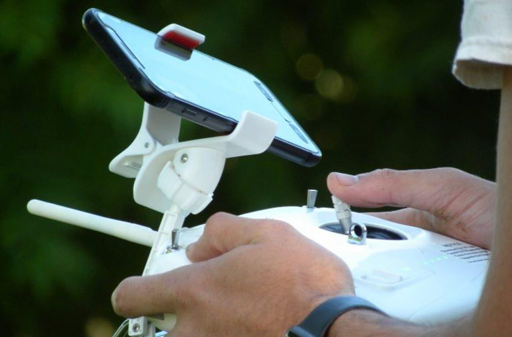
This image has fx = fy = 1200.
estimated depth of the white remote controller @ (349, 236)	62.1 centimetres
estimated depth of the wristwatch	54.4 centimetres
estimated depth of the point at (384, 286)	56.4 centimetres
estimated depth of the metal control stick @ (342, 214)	64.1 centimetres
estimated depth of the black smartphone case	59.0 centimetres
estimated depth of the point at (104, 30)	62.7 centimetres
